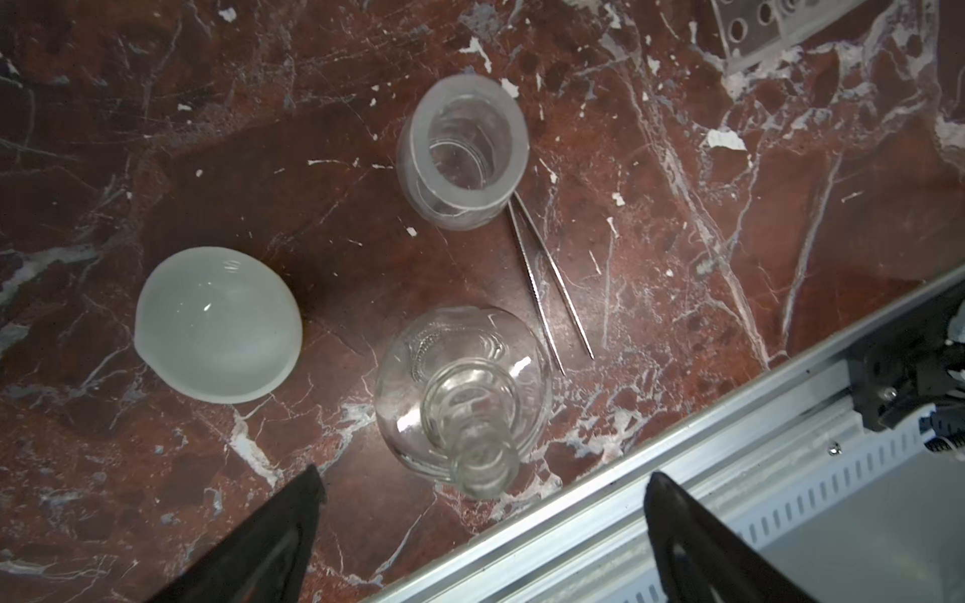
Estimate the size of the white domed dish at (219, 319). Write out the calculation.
True span ≈ 6.6 cm
Edge pixels: (194, 397), (243, 253)
Apparent span = sqrt((243 - 194)^2 + (397 - 253)^2) = 152 px
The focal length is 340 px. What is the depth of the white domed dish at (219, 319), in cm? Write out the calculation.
Distance = focal length * true span / apparent span = 340 * 6.6 / 152 = 14.8 cm
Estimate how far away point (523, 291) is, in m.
0.193
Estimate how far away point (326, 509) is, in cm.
19.6
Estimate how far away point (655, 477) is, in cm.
9.4
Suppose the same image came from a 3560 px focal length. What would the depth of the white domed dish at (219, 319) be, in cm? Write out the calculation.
Distance = focal length * true span / apparent span = 3560 * 6.6 / 152 = 154.6 cm
